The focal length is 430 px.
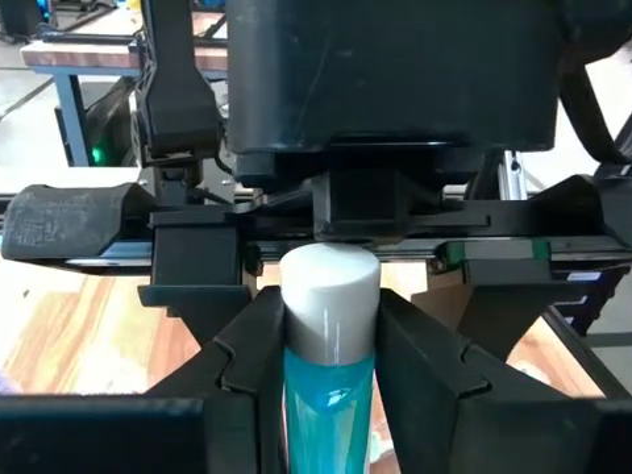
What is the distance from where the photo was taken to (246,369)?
0.065 metres

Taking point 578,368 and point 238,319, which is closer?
point 238,319

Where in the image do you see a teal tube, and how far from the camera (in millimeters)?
[325, 362], 90 millimeters

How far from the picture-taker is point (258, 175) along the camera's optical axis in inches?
3.88

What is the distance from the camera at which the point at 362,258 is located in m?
0.096

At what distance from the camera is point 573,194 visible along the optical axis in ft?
0.407

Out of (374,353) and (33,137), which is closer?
(374,353)

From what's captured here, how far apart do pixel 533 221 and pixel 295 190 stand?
0.239ft

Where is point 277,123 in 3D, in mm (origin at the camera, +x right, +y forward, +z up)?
(-7, 71, 19)

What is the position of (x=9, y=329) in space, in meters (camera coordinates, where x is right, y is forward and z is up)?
(-0.269, 0.356, -0.082)

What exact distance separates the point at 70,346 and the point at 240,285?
0.312 meters

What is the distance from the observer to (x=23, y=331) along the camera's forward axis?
0.356 m

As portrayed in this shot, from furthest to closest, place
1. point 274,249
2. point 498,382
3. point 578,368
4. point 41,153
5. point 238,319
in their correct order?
point 41,153 > point 578,368 > point 274,249 > point 238,319 > point 498,382

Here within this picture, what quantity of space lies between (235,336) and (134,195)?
0.061 meters

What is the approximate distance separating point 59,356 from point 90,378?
0.039 meters

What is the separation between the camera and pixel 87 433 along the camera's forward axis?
0.034 meters

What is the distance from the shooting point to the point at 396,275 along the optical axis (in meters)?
0.464

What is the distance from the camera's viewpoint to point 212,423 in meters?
0.037
